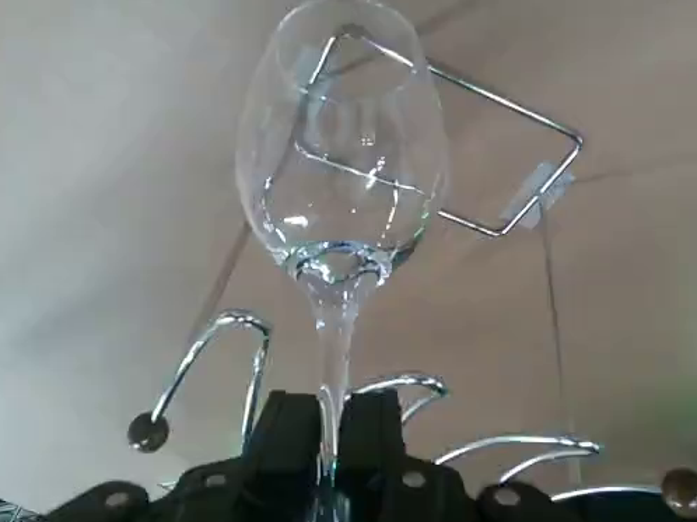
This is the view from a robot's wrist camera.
How far is the spot at (479, 224) from where the picture was taken?
[A] 46.3 cm
[B] 86.9 cm
[A] 46.3 cm

Which sits further from the lens, the spot at (458, 97) or the spot at (185, 412)?
[A] the spot at (458, 97)
[B] the spot at (185, 412)
[B] the spot at (185, 412)

For my depth test, please say which of the spot at (132, 440) and the spot at (480, 179) is the farther object.
[A] the spot at (132, 440)
[B] the spot at (480, 179)
[B] the spot at (480, 179)

How far away does the spot at (119, 66) sit from the point where this was shot?
[A] 40.8 cm
[B] 75.6 cm
[C] 22.0 cm
[A] 40.8 cm

From where this photo was taken, how far away is the spot at (55, 18)?
[A] 18.9 cm
[B] 9.2 cm
[C] 38.7 cm
[C] 38.7 cm

